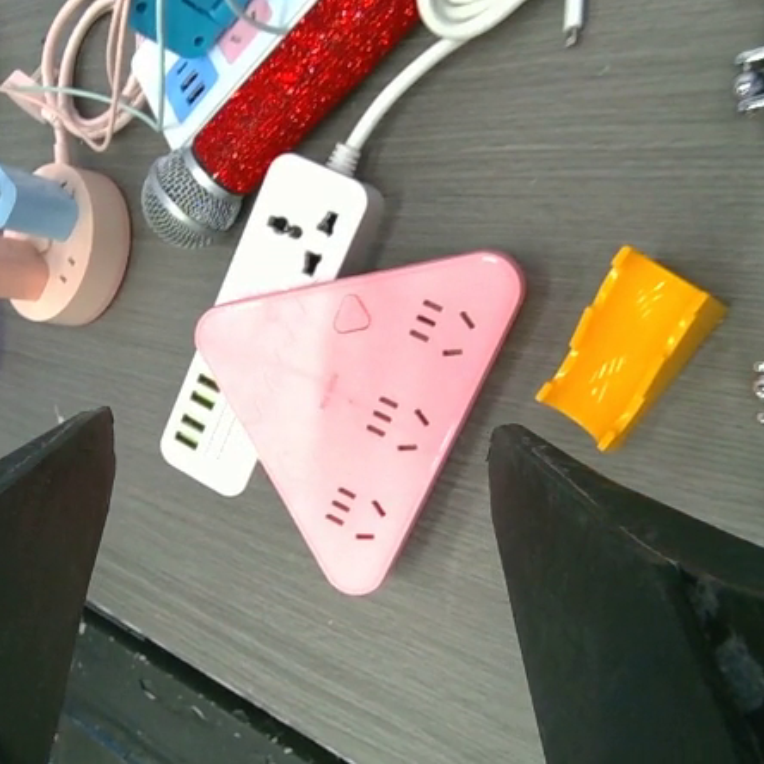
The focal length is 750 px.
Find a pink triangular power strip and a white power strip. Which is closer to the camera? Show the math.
Pink triangular power strip: at (353, 358), depth ≈ 29.7 cm
White power strip: at (312, 226), depth ≈ 32.8 cm
Depths: 29.7 < 32.8
Answer: pink triangular power strip
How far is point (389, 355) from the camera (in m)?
0.292
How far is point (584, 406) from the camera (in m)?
0.272
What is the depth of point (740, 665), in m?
0.062
